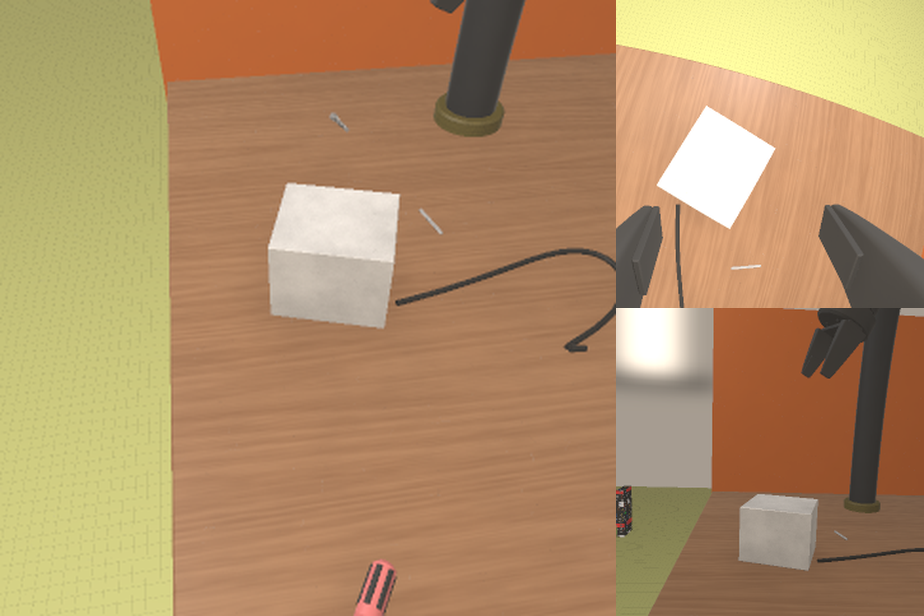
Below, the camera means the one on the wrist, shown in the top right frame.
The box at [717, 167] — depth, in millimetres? 301 mm.
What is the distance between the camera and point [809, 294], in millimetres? 405 mm.
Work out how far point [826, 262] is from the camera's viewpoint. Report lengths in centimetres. 41.9 cm.
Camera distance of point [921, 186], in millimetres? 502 mm.
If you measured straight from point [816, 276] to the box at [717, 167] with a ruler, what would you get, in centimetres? 25.2 cm.
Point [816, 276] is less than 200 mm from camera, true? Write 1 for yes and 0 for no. 0
